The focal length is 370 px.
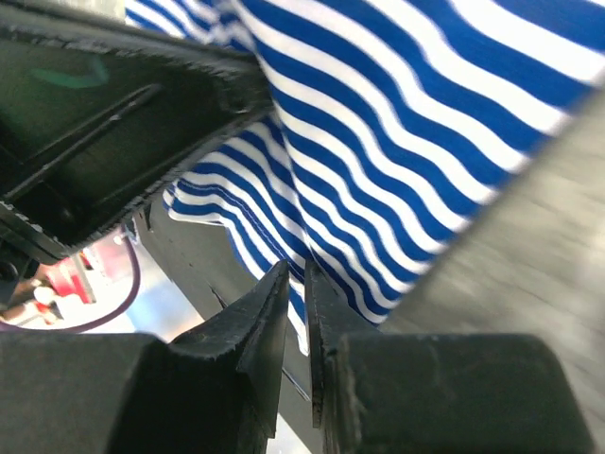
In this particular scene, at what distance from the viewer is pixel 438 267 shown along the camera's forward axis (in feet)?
0.341

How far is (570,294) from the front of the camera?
79 millimetres

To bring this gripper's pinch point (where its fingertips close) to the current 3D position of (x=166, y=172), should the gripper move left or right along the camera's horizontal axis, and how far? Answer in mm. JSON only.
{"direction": "left", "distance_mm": 39}

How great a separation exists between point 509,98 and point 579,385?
0.056m

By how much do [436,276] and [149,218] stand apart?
25.6 cm

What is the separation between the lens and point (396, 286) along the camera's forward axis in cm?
10.9

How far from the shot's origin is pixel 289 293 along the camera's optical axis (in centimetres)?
15.3

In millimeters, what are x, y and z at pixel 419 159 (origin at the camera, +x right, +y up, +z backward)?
(26, 16, -89)

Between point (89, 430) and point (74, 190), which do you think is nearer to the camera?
point (89, 430)

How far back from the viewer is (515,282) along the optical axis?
0.088m

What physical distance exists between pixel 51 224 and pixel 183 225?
5.56 inches

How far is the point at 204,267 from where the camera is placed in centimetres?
24.5

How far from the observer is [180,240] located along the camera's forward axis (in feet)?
0.870

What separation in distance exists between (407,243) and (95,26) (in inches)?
3.88

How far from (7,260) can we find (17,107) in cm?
4.1

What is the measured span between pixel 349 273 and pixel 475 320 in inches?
1.60

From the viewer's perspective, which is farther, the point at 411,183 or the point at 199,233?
the point at 199,233

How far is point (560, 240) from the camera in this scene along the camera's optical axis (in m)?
0.077

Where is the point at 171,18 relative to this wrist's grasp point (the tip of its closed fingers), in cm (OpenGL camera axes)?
(-5.5, 10.8, -1.0)

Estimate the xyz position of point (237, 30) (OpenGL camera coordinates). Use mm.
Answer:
(-24, 65, -123)

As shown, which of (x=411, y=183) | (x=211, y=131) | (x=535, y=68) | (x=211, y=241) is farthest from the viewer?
(x=211, y=241)

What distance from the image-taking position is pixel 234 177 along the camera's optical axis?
0.158m

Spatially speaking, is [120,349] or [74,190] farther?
[74,190]

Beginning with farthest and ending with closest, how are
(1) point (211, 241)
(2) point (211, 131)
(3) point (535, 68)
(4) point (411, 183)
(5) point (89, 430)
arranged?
1. (1) point (211, 241)
2. (2) point (211, 131)
3. (4) point (411, 183)
4. (3) point (535, 68)
5. (5) point (89, 430)

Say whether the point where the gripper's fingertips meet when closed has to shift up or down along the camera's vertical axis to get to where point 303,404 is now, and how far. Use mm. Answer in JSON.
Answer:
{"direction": "down", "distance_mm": 80}

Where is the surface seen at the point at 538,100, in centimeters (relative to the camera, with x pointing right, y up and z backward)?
(4.2, 2.3, -6.7)

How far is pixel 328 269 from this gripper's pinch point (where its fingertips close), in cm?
2.2
